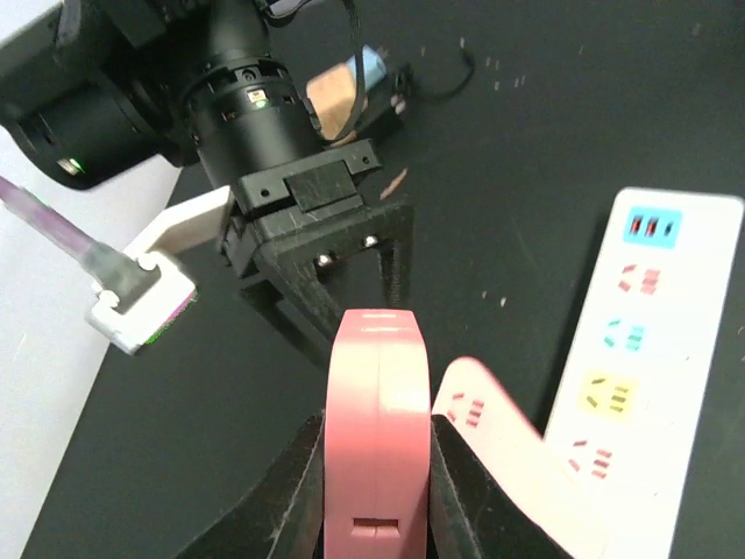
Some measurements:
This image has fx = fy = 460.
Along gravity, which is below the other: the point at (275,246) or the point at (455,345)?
point at (455,345)

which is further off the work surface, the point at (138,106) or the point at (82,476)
point at (138,106)

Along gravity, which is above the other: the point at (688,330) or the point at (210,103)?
point at (210,103)

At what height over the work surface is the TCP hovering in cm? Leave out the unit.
26.6

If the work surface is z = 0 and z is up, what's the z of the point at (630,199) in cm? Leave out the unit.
2.9

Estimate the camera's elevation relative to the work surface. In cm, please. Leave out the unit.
35.8

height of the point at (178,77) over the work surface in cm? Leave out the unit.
26.6

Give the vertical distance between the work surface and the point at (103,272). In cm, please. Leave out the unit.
26.4

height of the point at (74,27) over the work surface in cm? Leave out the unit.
30.2

